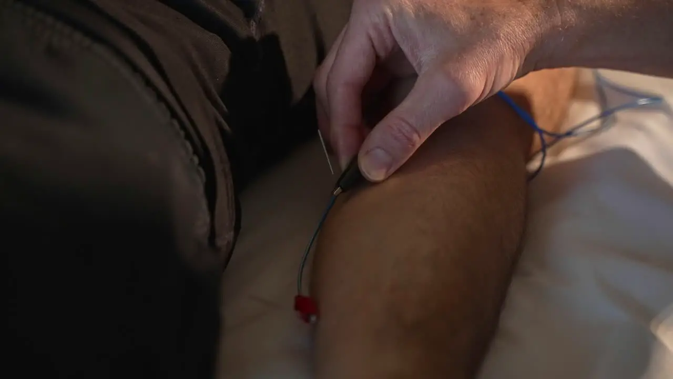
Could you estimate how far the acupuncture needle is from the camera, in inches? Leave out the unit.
20.6
